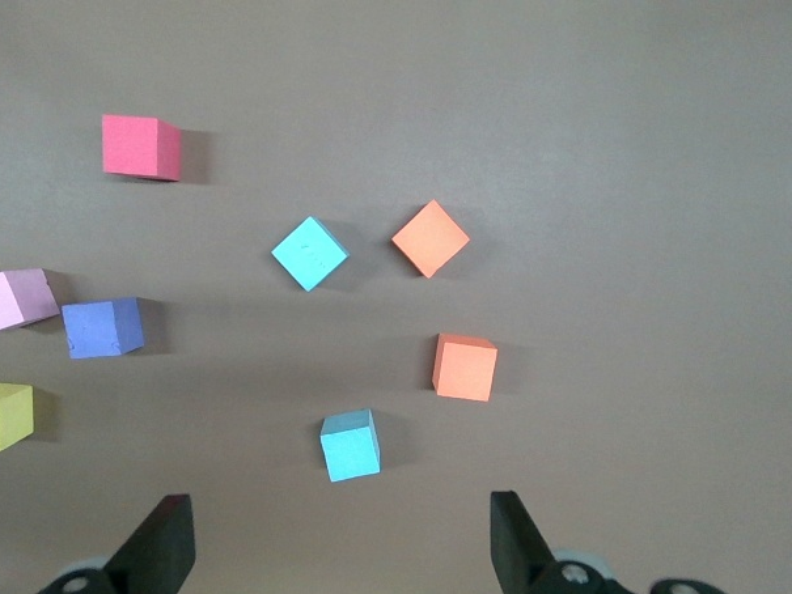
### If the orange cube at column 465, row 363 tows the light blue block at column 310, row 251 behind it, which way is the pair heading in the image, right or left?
right

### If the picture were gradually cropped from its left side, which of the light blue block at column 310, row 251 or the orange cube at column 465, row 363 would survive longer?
the orange cube

